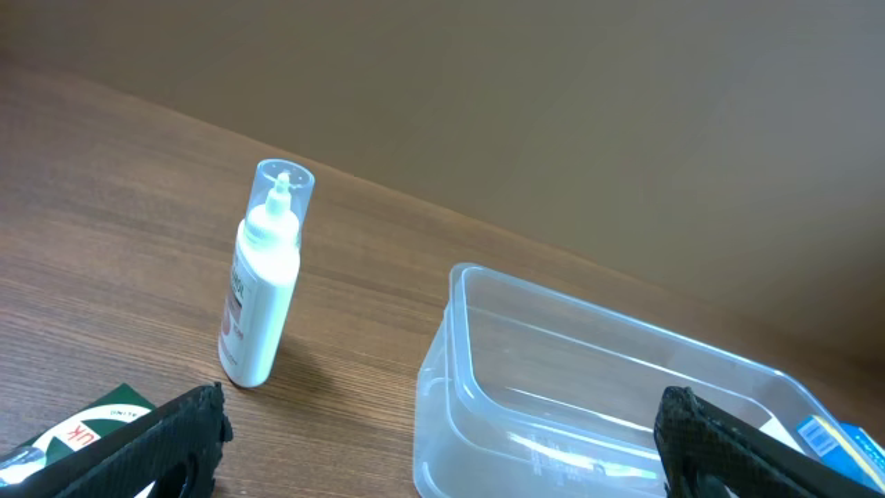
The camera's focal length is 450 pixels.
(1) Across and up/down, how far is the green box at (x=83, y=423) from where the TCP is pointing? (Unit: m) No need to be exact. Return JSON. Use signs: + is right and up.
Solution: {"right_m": -0.16, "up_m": -0.09}
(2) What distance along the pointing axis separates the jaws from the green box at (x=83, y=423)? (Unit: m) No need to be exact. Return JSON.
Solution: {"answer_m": 0.08}
